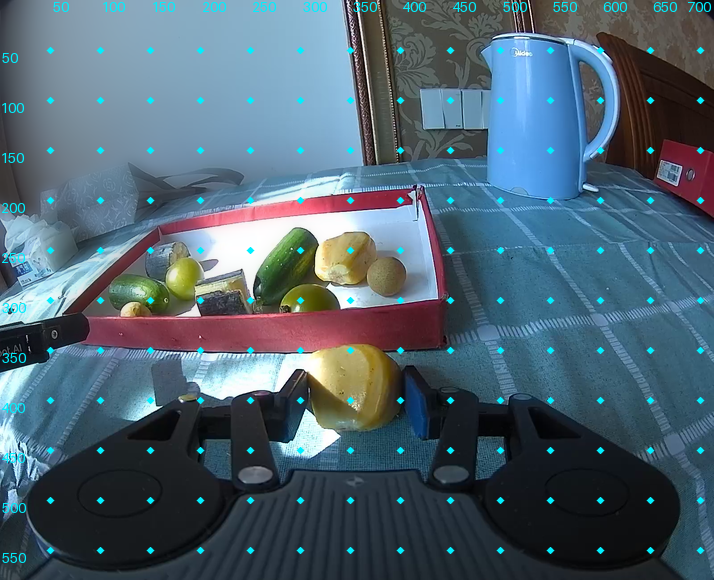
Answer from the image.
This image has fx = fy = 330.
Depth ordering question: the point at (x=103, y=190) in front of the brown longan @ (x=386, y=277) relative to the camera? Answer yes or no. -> no
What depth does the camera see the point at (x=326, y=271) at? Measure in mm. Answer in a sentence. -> I'd say 245 mm.
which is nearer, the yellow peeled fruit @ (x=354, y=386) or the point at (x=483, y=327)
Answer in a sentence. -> That would be the yellow peeled fruit @ (x=354, y=386).
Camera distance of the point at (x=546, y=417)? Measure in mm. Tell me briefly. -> Maybe 73 mm.
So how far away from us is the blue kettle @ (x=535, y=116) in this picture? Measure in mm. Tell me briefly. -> Maybe 343 mm.
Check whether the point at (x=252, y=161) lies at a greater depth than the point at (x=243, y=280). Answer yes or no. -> yes
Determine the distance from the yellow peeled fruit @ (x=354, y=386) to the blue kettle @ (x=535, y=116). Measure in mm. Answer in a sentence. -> The distance is about 419 mm.
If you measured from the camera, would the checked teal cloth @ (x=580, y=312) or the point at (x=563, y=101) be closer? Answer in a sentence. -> The checked teal cloth @ (x=580, y=312) is nearer the lens.
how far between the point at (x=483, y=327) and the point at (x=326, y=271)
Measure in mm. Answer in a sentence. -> I get 117 mm.
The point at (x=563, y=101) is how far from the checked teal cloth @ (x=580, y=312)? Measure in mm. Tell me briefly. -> 315 mm or so.
